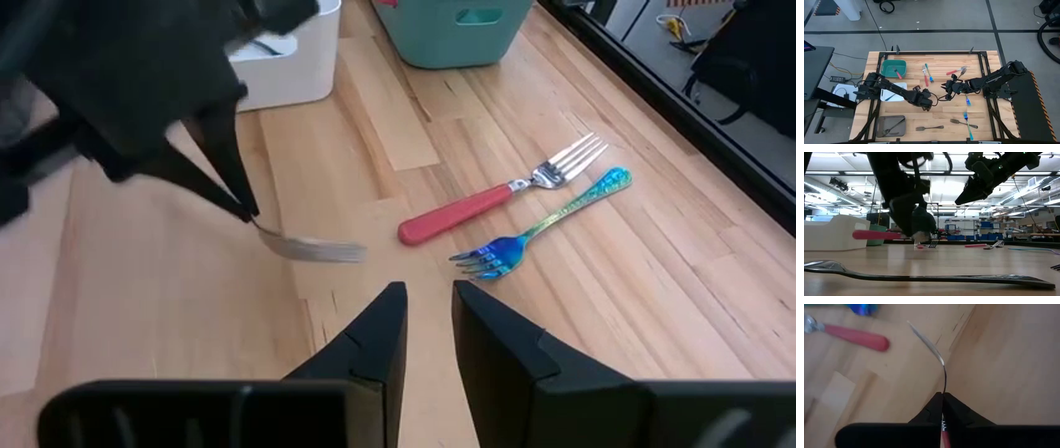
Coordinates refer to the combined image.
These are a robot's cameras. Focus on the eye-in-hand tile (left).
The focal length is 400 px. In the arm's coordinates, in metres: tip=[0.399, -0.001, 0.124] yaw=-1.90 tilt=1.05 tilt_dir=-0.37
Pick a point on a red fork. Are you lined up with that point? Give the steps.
Red fork: at (458, 215)
Spot straight below the gripper: (394, 422)
Gap right in the picture ≈ 0.045 m
Gap up in the picture ≈ 0.138 m
Picture right, in the arm's axes = (cos(yaw), sin(yaw)) = (cos(-1.90), sin(-1.90)) = (-0.323, -0.946)
Picture up, in the arm's axes = (-sin(yaw), cos(yaw)) = (0.946, -0.323)
Move = gap right × picture right + gap up × picture up = 0.045 × (-0.323, -0.946) + 0.138 × (0.946, -0.323) = (0.116, -0.087) m
Goal = tip + move = (0.399, -0.001) + (0.116, -0.087) = (0.515, -0.088) m
Length of the move = √(0.116² + (-0.087)²) = 0.145 m
Lined up (within 0.02 m)? 0.145 ≥ 0.02, so no
